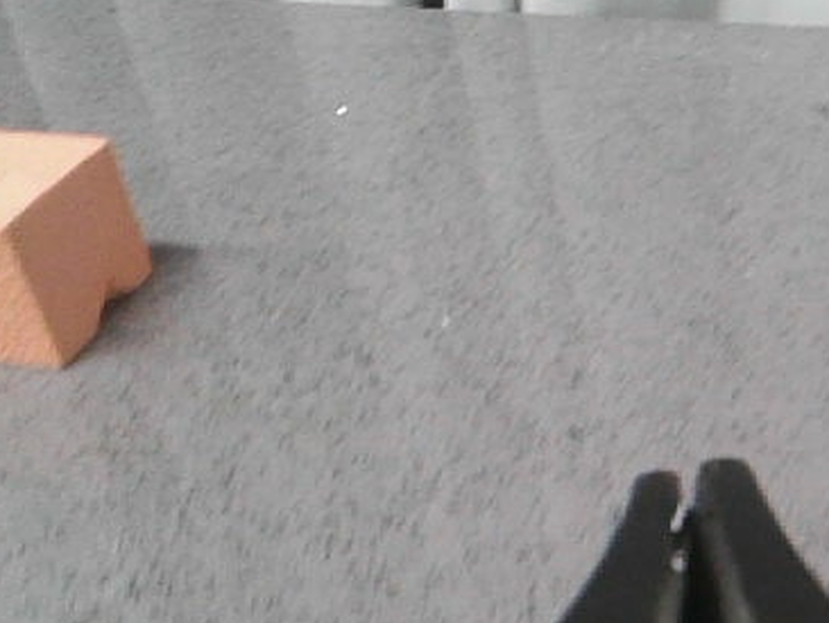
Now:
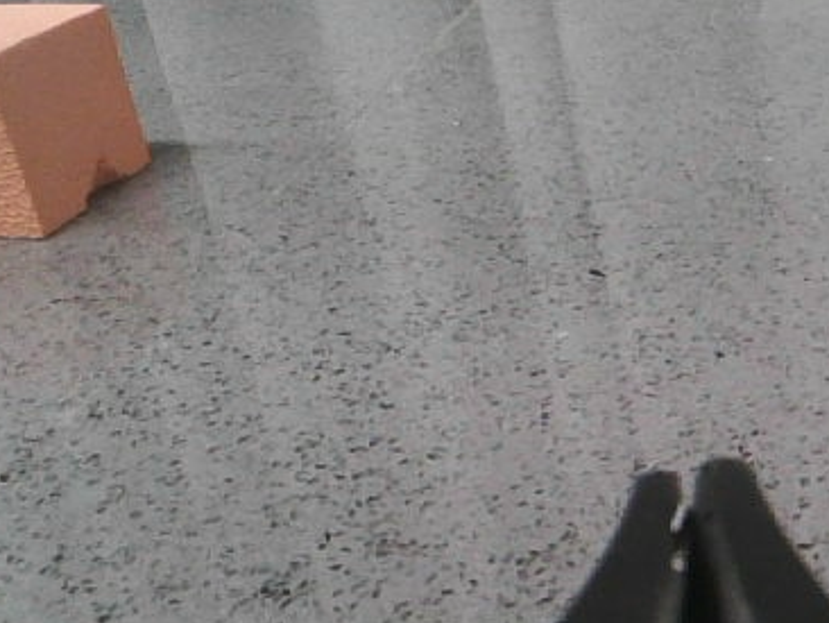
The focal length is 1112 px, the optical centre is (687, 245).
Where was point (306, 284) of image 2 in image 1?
[311, 439]
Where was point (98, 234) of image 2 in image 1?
[113, 365]
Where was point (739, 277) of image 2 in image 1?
[702, 447]
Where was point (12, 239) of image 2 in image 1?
[32, 369]
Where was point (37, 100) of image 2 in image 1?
[53, 248]
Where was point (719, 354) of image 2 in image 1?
hidden
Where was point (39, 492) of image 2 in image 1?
out of view
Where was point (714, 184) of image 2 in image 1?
[682, 324]
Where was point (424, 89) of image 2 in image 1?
[409, 178]
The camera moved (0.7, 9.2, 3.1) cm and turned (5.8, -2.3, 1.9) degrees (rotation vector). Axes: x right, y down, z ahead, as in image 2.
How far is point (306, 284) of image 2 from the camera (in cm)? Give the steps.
Match in image 1: (311, 439)
Lens distortion: small
Without the rotation = (311, 439) rotated by (-5.8, 2.3, -1.9) degrees = (360, 566)
Parallax in y = 566 - 284 = 282 px
Pixels from centre = 566 - 245 = 321 px
Depth = (focal length × move down - pixels from centre × move ahead) / parallax = (1112 × 9.2 - 321 × 3.1) / 282 = (10230.4 - 995.1) / 282 = 9235.3 / 282 = 32.7 cm
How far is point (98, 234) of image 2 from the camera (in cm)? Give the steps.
Match in image 1: (113, 365)
Lens distortion: small
Without the rotation = (113, 365) rotated by (-5.8, 2.3, -1.9) degrees = (165, 495)
Parallax in y = 495 - 234 = 261 px
Pixels from centre = 495 - 245 = 250 px
Depth = (focal length × move down - pixels from centre × move ahead) / parallax = (1112 × 9.2 - 250 × 3.1) / 261 = (10230.4 - 775) / 261 = 9455.4 / 261 = 36.2 cm
